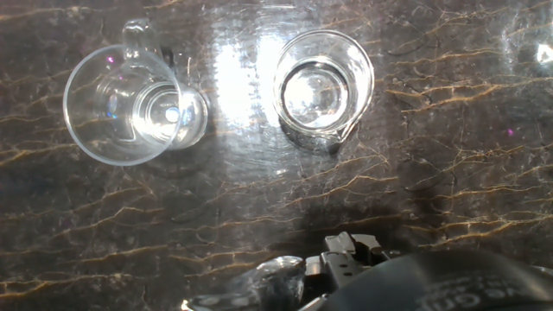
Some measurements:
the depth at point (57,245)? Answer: About 43.6 cm
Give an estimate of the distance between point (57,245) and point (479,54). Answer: About 50.3 cm
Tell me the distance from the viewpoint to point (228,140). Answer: About 42.6 cm
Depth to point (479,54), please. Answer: About 41.6 cm
